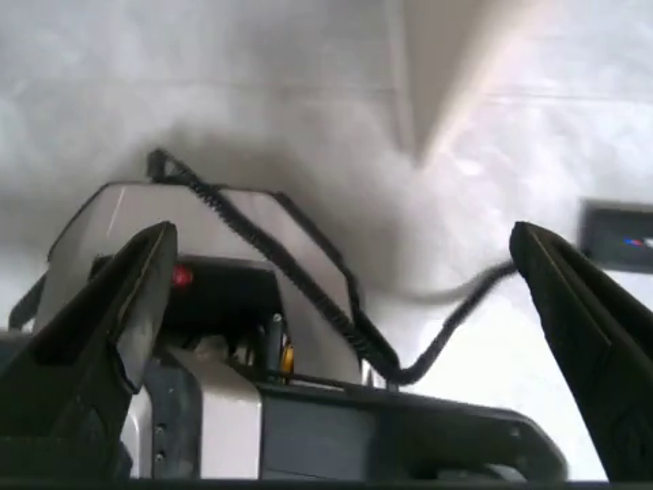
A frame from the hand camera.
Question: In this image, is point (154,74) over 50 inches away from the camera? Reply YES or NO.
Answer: NO.

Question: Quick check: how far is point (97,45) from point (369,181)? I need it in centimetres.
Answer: 58.7 centimetres.

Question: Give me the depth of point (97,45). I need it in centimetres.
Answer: 83.9 centimetres.

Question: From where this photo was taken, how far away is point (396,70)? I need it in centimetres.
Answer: 77.1 centimetres.

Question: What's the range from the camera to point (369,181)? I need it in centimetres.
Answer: 78.7 centimetres.

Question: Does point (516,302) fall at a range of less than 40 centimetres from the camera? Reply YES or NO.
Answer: NO.

